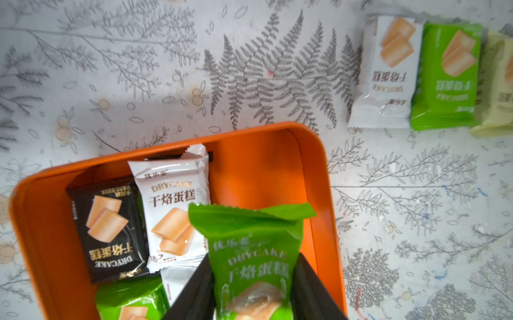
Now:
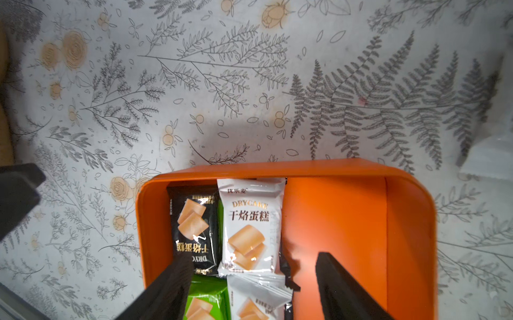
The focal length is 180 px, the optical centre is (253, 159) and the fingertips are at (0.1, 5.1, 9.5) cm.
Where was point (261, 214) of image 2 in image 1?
[186, 193]
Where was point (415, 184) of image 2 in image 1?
[308, 132]
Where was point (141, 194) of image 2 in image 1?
[17, 199]
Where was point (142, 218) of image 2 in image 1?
[27, 232]
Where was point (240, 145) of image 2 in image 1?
[159, 128]
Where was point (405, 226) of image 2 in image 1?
[313, 175]
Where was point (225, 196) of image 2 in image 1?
[142, 183]
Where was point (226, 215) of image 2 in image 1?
[147, 203]
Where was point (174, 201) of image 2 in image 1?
[79, 202]
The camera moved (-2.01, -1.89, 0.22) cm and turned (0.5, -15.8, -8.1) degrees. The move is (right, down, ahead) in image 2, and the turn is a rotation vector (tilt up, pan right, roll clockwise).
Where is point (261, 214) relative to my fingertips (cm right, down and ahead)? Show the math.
Match in image 1: (186, 193)
Lens distortion: small
Corrected for the turn = (186, 193) rotated by (-0.5, 15.8, 8.1) degrees = (234, 187)
Shift in x = 234 - 261 = -27 px
Pixels from centre = 234 - 253 = -19 px
Depth = (focal length * move right - pixels from centre * move ahead) / shift = (180 * (-2.01) - (-19) * 0.22) / (-27) = (-361.8 - (-4.18)) / (-27) = -357.62 / (-27) = 13.2 cm
Right of the camera: about 0.6 cm
Down from the camera: about 3.8 cm
Offset = (right, down, depth) - fingertips = (0.6, 3.8, 13.2) - (0.1, 5.1, 9.5) = (0.5, -1.3, 3.7) cm
Is that point where the fingertips would close? no
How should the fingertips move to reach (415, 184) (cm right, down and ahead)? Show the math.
Match in image 1: (308, 132)
Lens distortion: small
Corrected for the turn = (308, 132) rotated by (-0.5, 15.8, 8.1) degrees = (373, 143)
Shift in x = 373 - 415 = -42 px
Pixels from centre = 373 - 253 = 120 px
Depth = (focal length * move right - pixels from centre * move ahead) / shift = (180 * (-2.01) - 120 * 0.22) / (-42) = (-361.8 - 26.4) / (-42) = -388.2 / (-42) = 9.2 cm
Right of the camera = (x - centre x) * depth / focal length = (415 - 253) * 9.2 / 180 = 8.3 cm
Down from the camera = (y - centre y) * depth / focal length = (184 - 159) * 9.2 / 180 = 1.3 cm
Offset = (right, down, depth) - fingertips = (8.3, 1.3, 9.2) - (0.1, 5.1, 9.5) = (8.2, -3.8, -0.3) cm
Is that point where the fingertips would close? no
